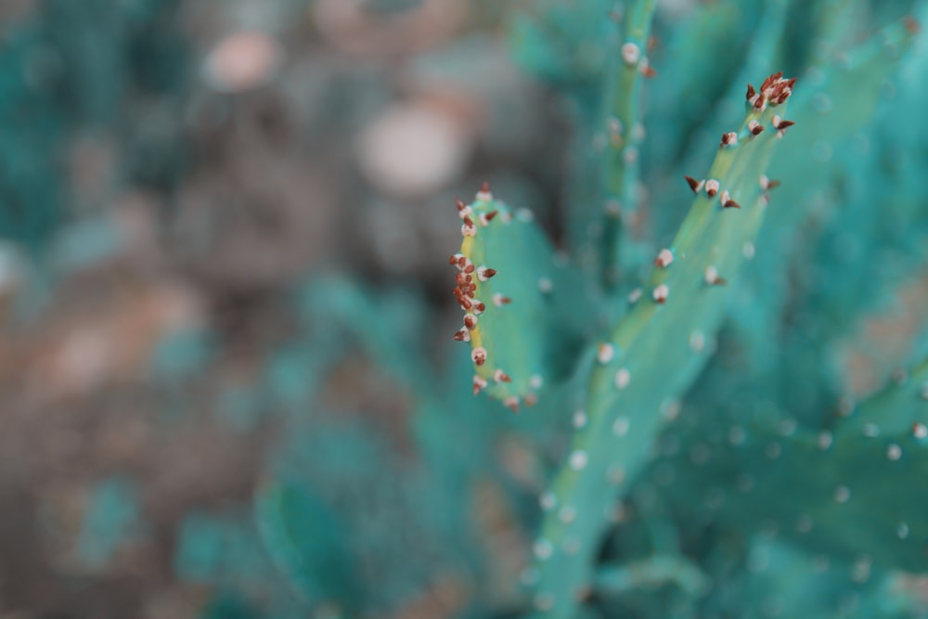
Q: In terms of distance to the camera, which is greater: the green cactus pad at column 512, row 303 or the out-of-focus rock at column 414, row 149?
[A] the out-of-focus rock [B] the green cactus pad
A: [A]
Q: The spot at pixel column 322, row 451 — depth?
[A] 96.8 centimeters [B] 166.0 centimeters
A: [A]
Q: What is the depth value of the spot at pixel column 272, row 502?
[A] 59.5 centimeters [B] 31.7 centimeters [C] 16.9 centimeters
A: [A]
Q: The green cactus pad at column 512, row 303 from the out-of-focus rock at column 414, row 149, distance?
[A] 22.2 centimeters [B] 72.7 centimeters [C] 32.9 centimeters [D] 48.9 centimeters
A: [B]
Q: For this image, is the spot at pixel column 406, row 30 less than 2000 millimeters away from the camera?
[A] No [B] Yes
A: [B]
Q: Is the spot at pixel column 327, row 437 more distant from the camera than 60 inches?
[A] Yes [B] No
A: [B]
